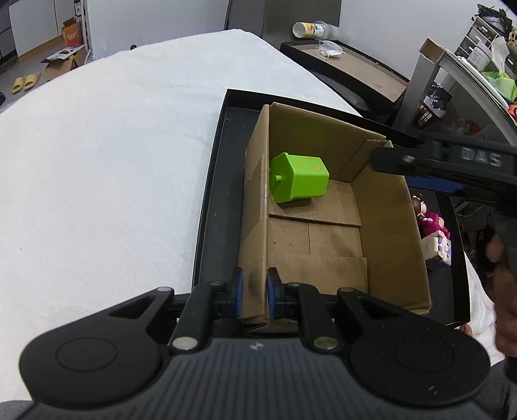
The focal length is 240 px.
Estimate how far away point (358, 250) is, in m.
0.255
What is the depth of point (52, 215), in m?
0.211
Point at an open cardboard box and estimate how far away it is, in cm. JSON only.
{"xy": [388, 242], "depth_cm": 21.6}
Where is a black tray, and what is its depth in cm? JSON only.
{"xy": [207, 194], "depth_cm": 24.8}
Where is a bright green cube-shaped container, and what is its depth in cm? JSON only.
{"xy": [299, 178], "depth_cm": 22.8}
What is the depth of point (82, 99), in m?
0.309
